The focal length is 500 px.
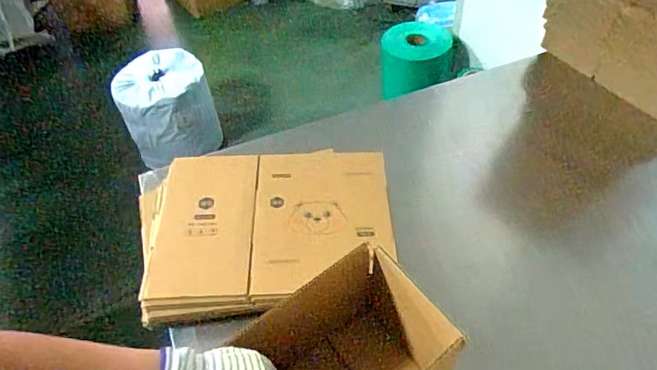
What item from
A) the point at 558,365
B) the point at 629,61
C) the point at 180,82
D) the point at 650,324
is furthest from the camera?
the point at 180,82

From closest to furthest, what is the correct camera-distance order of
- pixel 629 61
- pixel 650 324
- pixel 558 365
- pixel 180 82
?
pixel 629 61 → pixel 650 324 → pixel 558 365 → pixel 180 82

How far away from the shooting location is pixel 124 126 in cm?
215.4

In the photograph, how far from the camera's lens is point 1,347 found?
41.9 cm

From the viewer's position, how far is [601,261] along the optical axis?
1.31 m

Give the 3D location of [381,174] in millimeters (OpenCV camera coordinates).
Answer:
(96, -20, 890)

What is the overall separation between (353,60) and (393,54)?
0.797 feet

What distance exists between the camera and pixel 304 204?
2.799 ft

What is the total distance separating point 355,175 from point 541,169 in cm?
67.6

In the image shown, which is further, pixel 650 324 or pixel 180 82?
pixel 180 82

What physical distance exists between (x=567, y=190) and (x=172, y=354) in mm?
1152

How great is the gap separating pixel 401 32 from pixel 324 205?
1.76m

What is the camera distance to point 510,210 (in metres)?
1.41

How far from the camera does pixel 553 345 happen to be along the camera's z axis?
1404mm

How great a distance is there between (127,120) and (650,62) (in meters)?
1.93

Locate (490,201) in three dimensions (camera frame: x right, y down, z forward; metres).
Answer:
(0.465, 0.048, 1.425)

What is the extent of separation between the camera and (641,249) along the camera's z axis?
4.108 ft

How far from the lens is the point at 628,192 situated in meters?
1.23

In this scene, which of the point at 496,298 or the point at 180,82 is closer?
the point at 496,298

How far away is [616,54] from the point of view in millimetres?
1166

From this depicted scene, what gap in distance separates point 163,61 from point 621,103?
6.436ft

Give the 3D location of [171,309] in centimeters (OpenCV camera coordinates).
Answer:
(-23.5, 18.7, 74.4)

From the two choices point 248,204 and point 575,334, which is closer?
point 248,204
